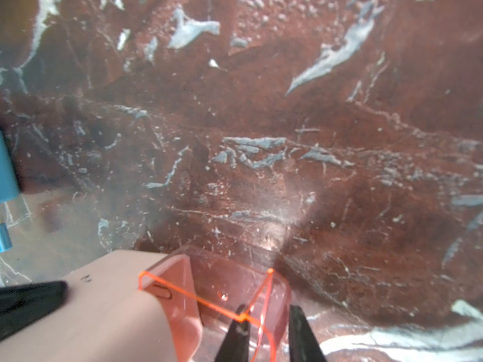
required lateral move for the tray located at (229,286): left
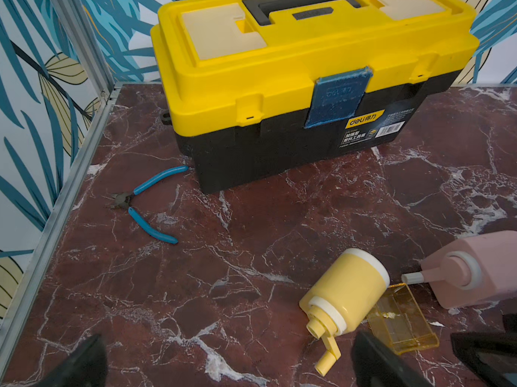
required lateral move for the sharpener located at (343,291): right
